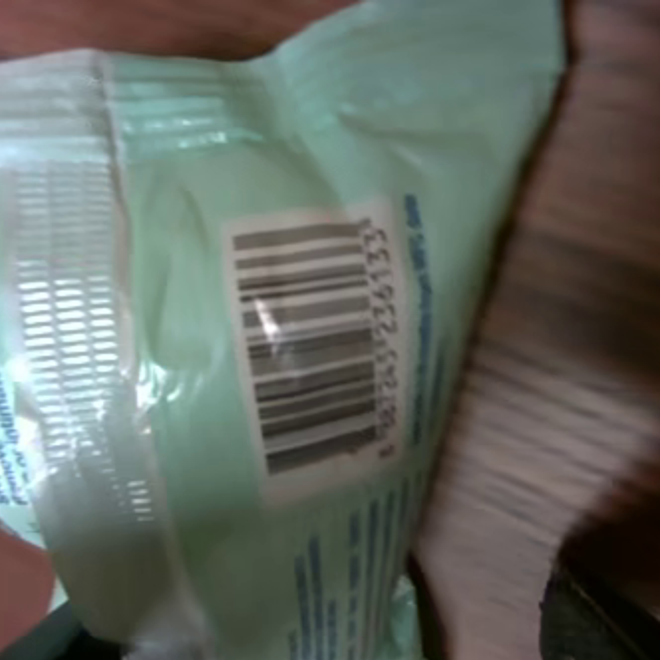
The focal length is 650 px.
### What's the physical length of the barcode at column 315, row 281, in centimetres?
2.4 cm or so.

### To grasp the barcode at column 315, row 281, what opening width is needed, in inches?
I'd put it at 0.6 in.

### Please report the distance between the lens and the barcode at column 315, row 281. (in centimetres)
6.0 cm from the camera.

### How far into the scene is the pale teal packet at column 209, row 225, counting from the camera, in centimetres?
It's 5.9 cm away.

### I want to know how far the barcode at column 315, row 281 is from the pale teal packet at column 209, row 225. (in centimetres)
That's roughly 1.1 cm.

